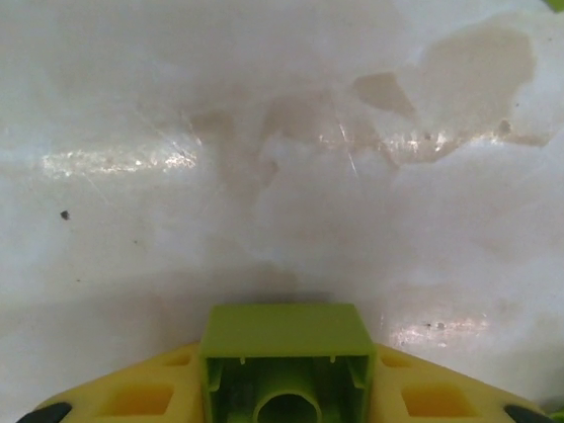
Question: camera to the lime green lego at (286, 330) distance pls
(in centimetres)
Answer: 7.7 centimetres.

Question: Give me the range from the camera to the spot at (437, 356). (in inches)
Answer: 3.9 inches.

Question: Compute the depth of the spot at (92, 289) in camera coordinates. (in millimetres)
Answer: 89 millimetres.

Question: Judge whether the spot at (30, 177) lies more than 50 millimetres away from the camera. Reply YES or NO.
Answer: YES.

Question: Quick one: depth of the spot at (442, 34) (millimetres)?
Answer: 84 millimetres.

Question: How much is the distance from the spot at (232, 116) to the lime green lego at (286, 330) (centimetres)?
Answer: 4.5 centimetres.

